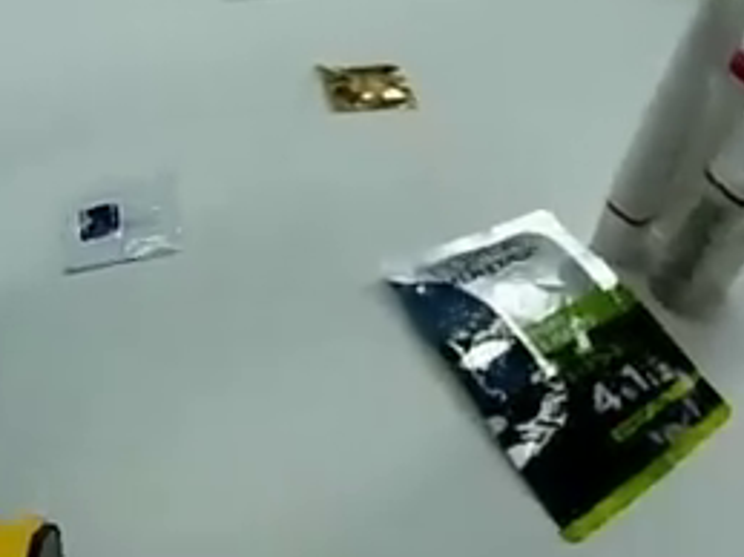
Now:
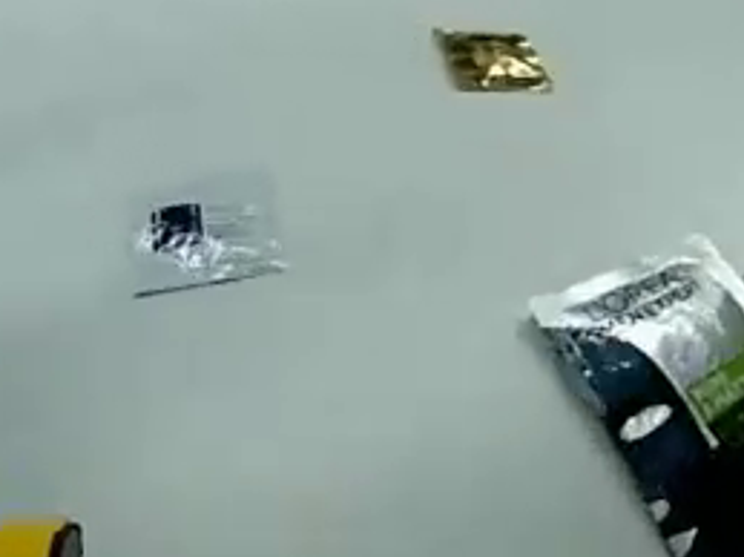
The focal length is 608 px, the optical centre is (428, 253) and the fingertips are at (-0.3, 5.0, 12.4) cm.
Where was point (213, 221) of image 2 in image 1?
[130, 216]
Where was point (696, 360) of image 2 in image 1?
[534, 306]
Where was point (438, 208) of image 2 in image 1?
[311, 201]
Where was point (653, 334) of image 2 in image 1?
[492, 286]
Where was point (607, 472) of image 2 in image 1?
[450, 395]
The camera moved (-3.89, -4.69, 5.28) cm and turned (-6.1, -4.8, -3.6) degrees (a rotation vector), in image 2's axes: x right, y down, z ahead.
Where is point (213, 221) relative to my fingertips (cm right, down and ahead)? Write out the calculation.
Match in image 1: (130, 216)
Lens distortion: noticeable, but triangulation still works here
With the camera's turn undone = (130, 216) rotated by (6.1, 4.8, 3.6) degrees = (192, 136)
Disparity in y = 136 - 221 = -85 px
Pixels from centre = 136 - 253 = -117 px
Depth = (focal length * move down - pixels from centre * move ahead) / disparity = (608 * (-4.69) - (-117) * 5.28) / (-85) = (-2851.52 - (-617.76)) / (-85) = -2233.76 / (-85) = 26.3 cm
Right of the camera: about -9.7 cm
Down from the camera: about -1.5 cm
From the fingertips = (right, down, depth) - fingertips = (-9.7, -1.5, 26.3) - (-0.3, 5.0, 12.4) = (-9.4, -6.5, 13.9) cm
Is that point where the fingertips would close? no
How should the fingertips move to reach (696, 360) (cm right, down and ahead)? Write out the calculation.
Match in image 1: (534, 306)
Lens distortion: too large to triangulate
Estimated depth: about 24.2 cm
Right of the camera: about 11.6 cm
Down from the camera: about 4.6 cm
From the fingertips = (right, down, depth) - fingertips = (11.6, 4.6, 24.2) - (-0.3, 5.0, 12.4) = (11.9, -0.4, 11.8) cm
Is that point where the fingertips would close? no
